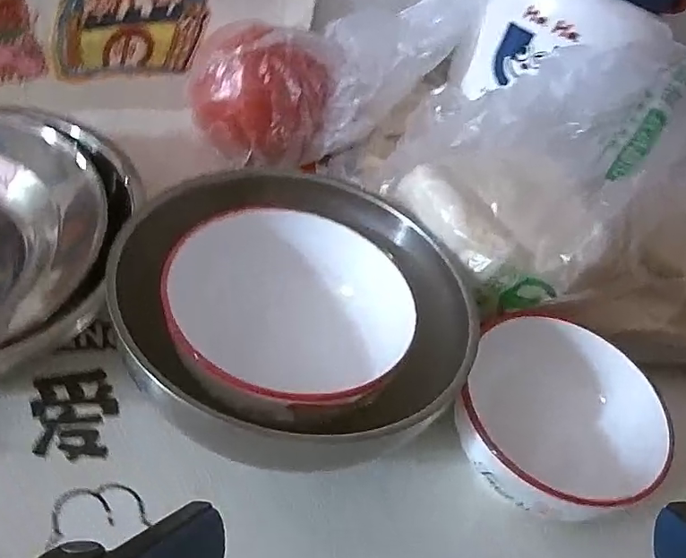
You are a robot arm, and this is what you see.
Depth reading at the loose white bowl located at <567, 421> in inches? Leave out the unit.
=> 9.9
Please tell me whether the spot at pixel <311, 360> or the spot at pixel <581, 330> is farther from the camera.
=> spot at pixel <581, 330>
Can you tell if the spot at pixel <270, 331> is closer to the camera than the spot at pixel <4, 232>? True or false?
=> True
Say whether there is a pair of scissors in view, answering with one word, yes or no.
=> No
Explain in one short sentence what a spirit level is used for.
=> A spirit level is used to check whether a surface is perfectly horizontal or vertical.
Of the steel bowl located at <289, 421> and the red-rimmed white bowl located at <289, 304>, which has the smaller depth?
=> steel bowl
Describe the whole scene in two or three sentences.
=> Several bowls sit on a pale surface decorated with printed drawings and a Chinese character. One white bowl with a red rim rests inside a metal bowl, a similar white bowl stands to its right, and more shiny metalware is at the left edge. Behind them are clear plastic bags, one holding something round and red.
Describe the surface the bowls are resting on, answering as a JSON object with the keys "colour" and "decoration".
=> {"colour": "white", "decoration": "printed drawings and writing"}
